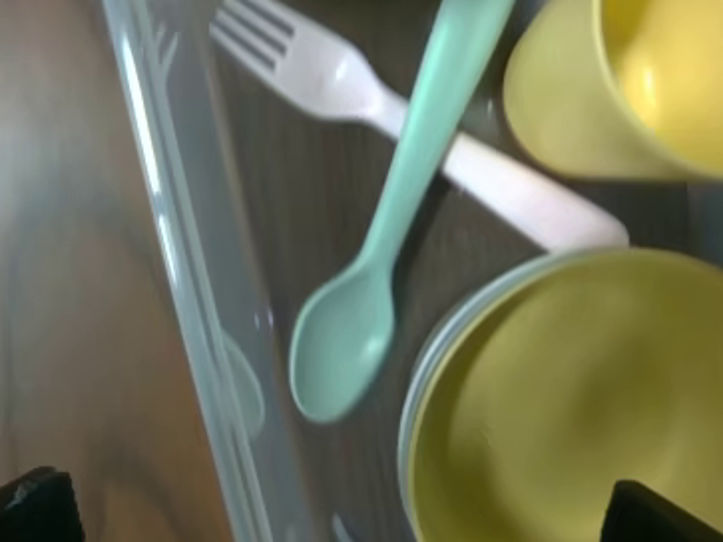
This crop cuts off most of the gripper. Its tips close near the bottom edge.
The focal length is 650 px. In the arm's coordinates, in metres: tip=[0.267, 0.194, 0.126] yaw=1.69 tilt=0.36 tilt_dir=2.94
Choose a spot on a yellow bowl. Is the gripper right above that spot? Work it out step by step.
Yellow bowl: at (612, 371)
Spot straight below the gripper: (286, 356)
Error right in the image: about 0.110 m
Error up in the image: about -0.002 m
Image right, in the arm's axes = (cos(yaw), sin(yaw)) = (cos(1.69), sin(1.69)) = (-0.119, 0.993)
Image up, in the arm's axes = (-sin(yaw), cos(yaw)) = (-0.993, -0.119)
Move = error right * image right + error up * image up = 0.110 * (-0.119, 0.993) + (-0.002) * (-0.993, -0.119) = (-0.011, 0.109) m
New position = tip + move = (0.267, 0.194) + (-0.011, 0.109) = (0.256, 0.303) m
Distance to move = sqrt((-0.011)^2 + 0.109^2) = 0.110 m
Lined up (within 0.02 m)? 0.110 >= 0.02, so no
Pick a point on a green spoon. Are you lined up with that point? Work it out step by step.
Green spoon: at (343, 333)
Spot straight below the gripper: (286, 356)
Error right in the image: about 0.020 m
Error up in the image: about 0.009 m
Image right, in the arm's axes = (cos(yaw), sin(yaw)) = (cos(1.69), sin(1.69)) = (-0.119, 0.993)
Image up, in the arm's axes = (-sin(yaw), cos(yaw)) = (-0.993, -0.119)
Move = error right * image right + error up * image up = 0.020 * (-0.119, 0.993) + 0.009 * (-0.993, -0.119) = (-0.011, 0.019) m
New position = tip + move = (0.267, 0.194) + (-0.011, 0.019) = (0.256, 0.213) m
Distance to move = sqrt((-0.011)^2 + 0.019^2) = 0.022 m
Lined up (within 0.02 m)? 0.022 >= 0.02, so no
